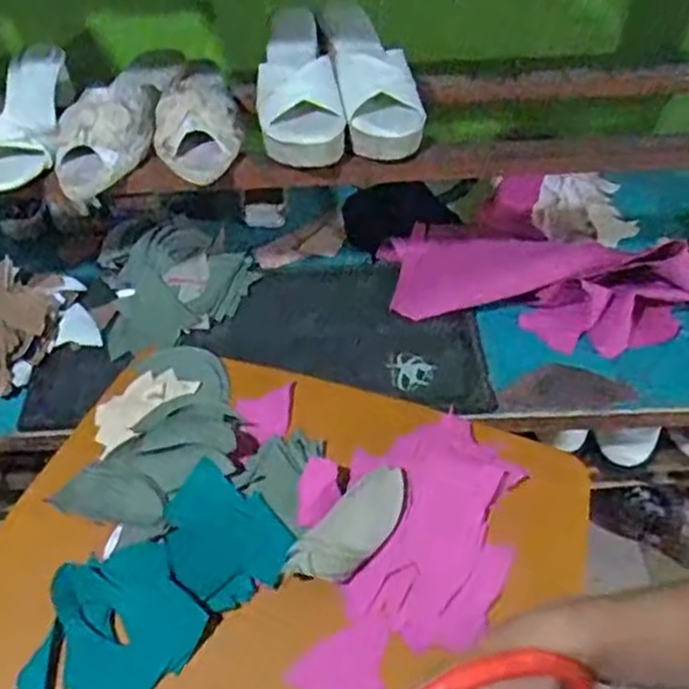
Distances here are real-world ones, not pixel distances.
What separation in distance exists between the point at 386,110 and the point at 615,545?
0.998 meters

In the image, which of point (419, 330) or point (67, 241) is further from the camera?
point (67, 241)

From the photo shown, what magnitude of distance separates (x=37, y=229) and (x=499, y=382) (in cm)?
70.5

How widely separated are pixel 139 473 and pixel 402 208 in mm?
638

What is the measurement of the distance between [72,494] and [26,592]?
0.287 ft

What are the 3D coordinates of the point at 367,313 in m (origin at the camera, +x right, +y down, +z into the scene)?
(0.030, -0.041, 0.988)

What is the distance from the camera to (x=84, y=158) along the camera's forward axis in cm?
72.6

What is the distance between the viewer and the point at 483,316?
0.963m

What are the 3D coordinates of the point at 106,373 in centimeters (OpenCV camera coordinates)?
(-29.5, 3.7, 91.8)

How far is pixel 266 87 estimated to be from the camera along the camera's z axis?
2.492 feet

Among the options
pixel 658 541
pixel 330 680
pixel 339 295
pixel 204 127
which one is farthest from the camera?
pixel 658 541

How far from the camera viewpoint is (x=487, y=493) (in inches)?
25.61

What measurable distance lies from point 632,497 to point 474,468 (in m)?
0.943

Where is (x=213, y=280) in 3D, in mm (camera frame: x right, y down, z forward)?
(-177, -87, 998)

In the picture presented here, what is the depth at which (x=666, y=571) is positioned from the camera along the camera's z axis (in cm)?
140.5

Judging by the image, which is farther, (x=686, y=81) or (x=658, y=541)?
(x=658, y=541)

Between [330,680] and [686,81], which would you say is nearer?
[330,680]

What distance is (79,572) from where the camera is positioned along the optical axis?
1.975 feet

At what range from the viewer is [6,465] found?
1.070 metres

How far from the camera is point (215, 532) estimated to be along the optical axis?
2.034ft

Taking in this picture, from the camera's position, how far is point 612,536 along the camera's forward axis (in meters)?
1.411

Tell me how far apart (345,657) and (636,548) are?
1.018m

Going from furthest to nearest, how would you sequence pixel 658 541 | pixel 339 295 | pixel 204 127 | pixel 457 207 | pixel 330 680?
pixel 658 541 > pixel 457 207 > pixel 339 295 > pixel 204 127 > pixel 330 680
